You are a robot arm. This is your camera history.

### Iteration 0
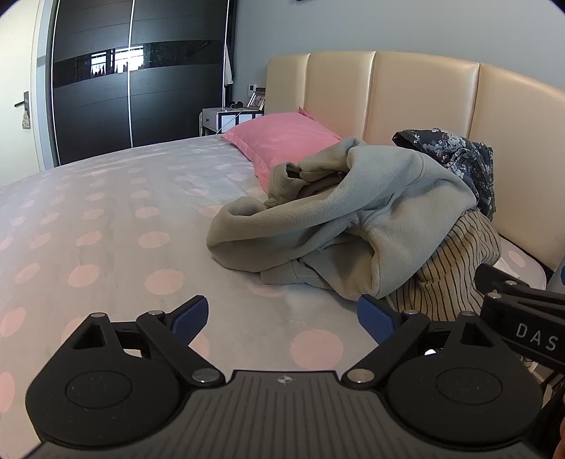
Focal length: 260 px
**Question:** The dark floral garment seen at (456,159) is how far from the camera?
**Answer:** Roughly 39.6 cm from the viewpoint.


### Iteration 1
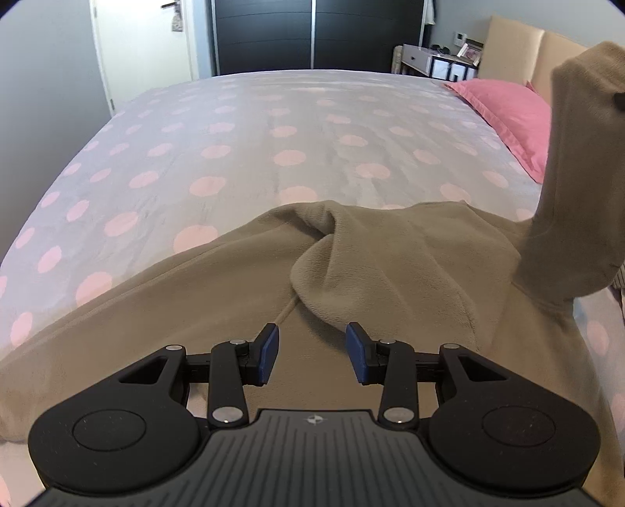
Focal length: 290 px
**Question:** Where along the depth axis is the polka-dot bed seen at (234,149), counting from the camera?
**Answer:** Roughly 63.0 cm from the viewpoint.

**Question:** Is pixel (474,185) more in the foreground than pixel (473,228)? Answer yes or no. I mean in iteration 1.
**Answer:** No.


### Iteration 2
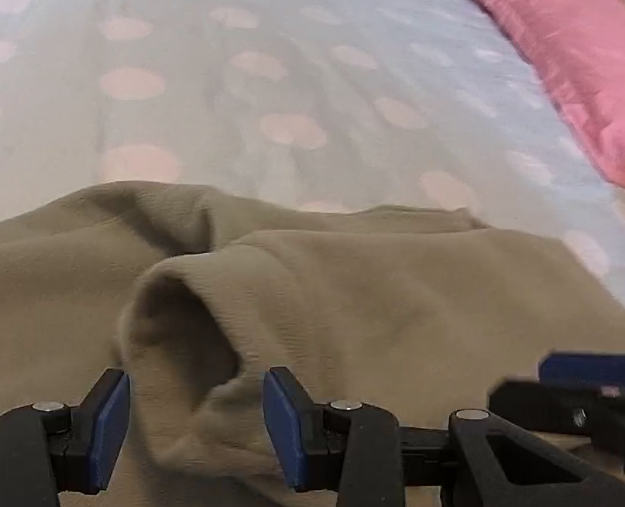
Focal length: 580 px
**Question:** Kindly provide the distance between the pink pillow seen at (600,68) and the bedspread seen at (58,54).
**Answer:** I get 90.5 cm.

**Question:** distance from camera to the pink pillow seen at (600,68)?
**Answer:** About 94.1 cm.

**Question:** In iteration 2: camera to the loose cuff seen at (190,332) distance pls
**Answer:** 30.7 cm from the camera.

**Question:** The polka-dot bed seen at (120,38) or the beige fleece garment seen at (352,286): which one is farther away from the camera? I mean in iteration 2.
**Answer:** The polka-dot bed is farther.

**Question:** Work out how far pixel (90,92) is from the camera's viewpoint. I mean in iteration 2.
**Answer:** Depth: 55.0 cm.

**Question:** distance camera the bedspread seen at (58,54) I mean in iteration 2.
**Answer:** The bedspread seen at (58,54) sits about 58.8 cm away.

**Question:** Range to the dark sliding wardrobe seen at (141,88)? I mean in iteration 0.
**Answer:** 180.9 cm or so.

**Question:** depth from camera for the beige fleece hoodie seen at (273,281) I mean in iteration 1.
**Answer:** Approximately 35.9 cm.

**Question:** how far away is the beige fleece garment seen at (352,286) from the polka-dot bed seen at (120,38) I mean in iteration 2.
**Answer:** Around 49.1 cm, point to point.

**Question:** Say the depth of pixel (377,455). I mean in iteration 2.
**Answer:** Pixel (377,455) sits about 8.9 cm away.

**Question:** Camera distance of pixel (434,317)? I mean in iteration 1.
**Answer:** Its depth is about 27.9 cm.

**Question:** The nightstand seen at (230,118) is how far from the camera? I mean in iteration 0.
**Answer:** I'd estimate 166.2 cm.

